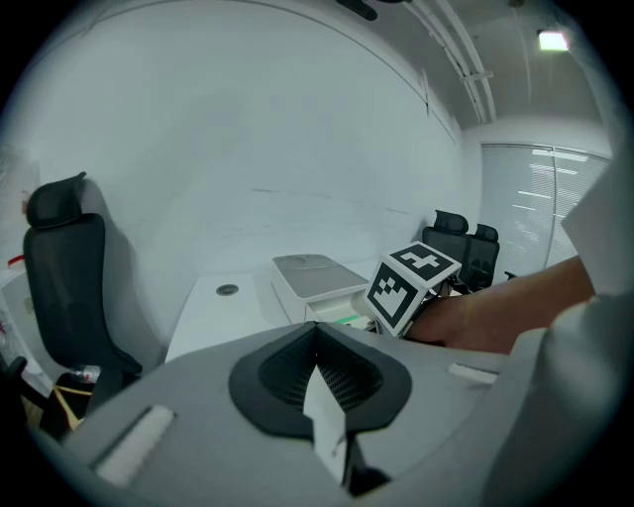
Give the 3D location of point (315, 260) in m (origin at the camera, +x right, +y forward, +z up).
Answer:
(-0.008, 0.489, -0.032)

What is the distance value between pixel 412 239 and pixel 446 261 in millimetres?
1128

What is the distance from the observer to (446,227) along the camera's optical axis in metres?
1.013

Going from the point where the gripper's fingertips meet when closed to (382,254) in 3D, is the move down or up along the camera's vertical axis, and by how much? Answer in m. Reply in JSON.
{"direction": "up", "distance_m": 0.049}

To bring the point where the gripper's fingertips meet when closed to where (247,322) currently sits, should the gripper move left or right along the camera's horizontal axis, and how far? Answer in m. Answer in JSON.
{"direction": "left", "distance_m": 0.168}

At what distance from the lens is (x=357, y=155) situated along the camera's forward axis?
0.656 m

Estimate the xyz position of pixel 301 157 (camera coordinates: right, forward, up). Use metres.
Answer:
(-0.065, 0.539, 0.373)

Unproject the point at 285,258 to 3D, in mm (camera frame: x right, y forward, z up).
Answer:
(-104, 477, -25)

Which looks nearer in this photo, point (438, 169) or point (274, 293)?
point (274, 293)

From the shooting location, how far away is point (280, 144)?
1.599 feet

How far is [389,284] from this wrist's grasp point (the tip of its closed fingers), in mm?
82

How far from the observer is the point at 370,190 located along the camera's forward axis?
74.9 centimetres

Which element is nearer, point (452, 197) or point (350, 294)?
point (350, 294)

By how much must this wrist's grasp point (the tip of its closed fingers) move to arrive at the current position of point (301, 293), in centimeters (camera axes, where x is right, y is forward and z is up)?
(-4.0, 17.8, -3.1)

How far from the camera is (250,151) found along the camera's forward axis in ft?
1.463

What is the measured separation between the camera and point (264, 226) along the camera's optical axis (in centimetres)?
54.1

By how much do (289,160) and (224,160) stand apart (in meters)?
0.239

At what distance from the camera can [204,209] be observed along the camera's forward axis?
42.6 centimetres

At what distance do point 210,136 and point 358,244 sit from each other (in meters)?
0.802

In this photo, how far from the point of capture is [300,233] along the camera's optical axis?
2.030 ft

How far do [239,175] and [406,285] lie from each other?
56.7 cm

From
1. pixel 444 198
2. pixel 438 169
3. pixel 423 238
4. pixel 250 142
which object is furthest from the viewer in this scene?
pixel 444 198

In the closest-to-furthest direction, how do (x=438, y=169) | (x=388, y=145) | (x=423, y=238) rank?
(x=388, y=145) < (x=423, y=238) < (x=438, y=169)

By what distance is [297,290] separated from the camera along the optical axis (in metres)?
0.299

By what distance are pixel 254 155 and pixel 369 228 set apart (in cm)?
66.4

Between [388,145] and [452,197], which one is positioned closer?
[388,145]

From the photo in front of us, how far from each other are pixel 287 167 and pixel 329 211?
257 millimetres
